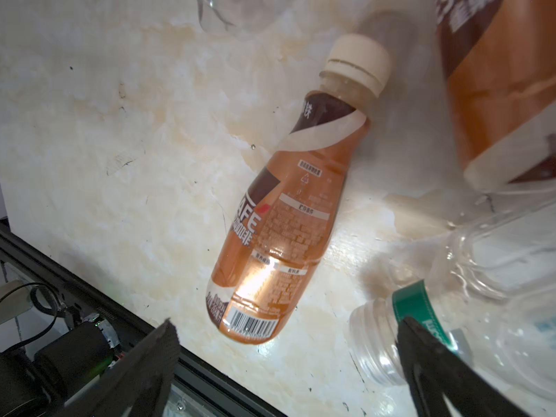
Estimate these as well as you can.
The brown bottle seen at (276, 242) is at a depth of twelve centimetres.
In the plane normal to the approach direction, the tool must move to align with the yellow cap seen at (360, 59) by four centimetres to the right and nine centimetres up.
Along the tool axis, the yellow cap seen at (360, 59) sits beyond the tool tip by six centimetres.
